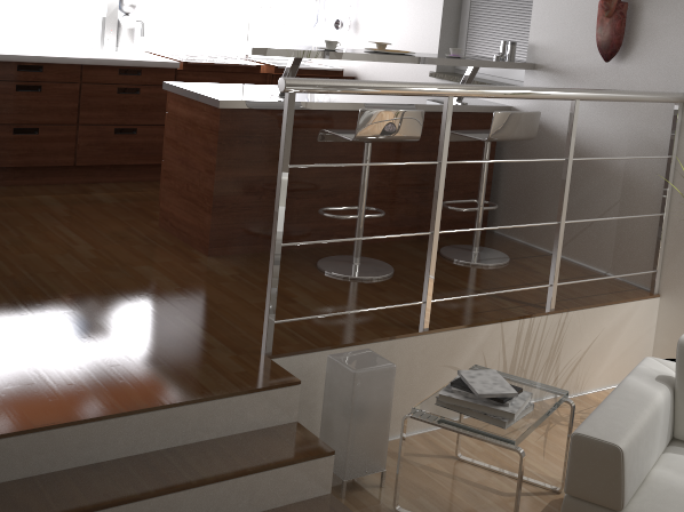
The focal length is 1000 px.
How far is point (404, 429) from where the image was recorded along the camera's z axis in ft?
12.2

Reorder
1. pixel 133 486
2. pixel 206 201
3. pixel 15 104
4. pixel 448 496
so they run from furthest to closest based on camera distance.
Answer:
pixel 15 104 → pixel 206 201 → pixel 448 496 → pixel 133 486

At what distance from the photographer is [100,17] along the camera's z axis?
6.61 m

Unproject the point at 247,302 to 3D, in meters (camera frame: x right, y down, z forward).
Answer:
(-0.40, 0.19, 4.47)

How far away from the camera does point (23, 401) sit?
3351 mm

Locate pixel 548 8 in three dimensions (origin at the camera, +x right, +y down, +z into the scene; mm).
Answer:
(1193, -1424, 5610)

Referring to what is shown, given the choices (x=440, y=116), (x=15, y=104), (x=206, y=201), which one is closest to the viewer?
(x=206, y=201)

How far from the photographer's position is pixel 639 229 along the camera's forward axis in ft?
17.1

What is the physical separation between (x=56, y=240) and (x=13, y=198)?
3.07 ft

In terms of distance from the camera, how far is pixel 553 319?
4.73 metres

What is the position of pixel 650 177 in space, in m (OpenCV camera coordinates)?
(1.60, -0.40, 5.12)

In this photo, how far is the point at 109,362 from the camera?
3706 mm

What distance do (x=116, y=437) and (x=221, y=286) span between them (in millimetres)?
1398

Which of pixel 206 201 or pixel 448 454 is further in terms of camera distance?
pixel 206 201

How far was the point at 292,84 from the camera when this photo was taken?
362cm

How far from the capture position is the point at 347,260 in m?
5.18

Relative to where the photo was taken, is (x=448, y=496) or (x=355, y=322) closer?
(x=448, y=496)

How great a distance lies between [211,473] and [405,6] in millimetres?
4246

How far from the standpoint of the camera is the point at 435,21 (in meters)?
6.48

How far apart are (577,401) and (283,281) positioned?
4.98ft

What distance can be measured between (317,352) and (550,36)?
8.61ft

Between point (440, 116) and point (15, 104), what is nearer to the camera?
point (440, 116)

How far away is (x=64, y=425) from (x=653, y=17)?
137 inches
